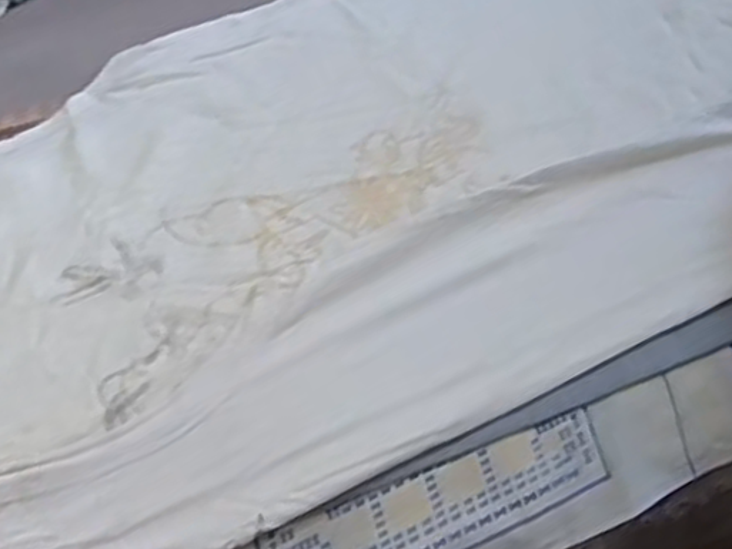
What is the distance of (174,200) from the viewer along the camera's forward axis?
24.52 inches

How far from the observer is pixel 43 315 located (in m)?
0.587

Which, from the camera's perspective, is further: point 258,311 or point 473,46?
point 473,46

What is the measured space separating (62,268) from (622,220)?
1.156 feet

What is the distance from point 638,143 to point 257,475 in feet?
1.056

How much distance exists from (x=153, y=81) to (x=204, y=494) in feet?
1.053

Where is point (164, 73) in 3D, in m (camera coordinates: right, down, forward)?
(-0.144, -0.150, 0.691)

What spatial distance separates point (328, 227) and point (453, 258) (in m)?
0.088

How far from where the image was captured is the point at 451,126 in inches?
24.65

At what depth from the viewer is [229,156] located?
640mm

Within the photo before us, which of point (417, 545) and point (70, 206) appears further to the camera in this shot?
point (70, 206)

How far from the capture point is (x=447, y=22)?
0.678 m

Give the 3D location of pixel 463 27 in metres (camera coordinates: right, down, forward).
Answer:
(0.075, -0.188, 0.673)

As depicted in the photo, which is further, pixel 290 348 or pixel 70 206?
pixel 70 206

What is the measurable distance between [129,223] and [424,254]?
19.5 cm

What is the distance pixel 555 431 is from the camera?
52.5 cm

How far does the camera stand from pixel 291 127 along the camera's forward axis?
649mm

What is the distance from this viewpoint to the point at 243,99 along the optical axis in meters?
0.670

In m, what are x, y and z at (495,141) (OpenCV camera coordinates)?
(0.091, -0.092, 0.611)

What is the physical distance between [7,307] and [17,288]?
13 mm

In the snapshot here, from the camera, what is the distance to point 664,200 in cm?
56.1
